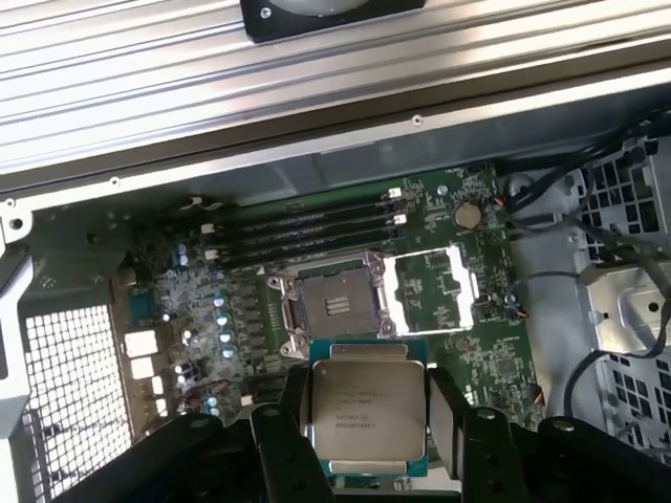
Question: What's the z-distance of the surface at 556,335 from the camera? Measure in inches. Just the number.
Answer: 13.3

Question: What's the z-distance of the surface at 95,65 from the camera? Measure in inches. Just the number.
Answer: 14.3

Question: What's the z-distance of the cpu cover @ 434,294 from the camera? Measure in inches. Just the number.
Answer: 12.9

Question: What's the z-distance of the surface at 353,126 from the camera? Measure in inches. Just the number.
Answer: 7.2

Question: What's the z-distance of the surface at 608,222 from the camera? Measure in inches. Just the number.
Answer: 11.7

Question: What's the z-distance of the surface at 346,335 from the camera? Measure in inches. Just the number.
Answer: 12.9

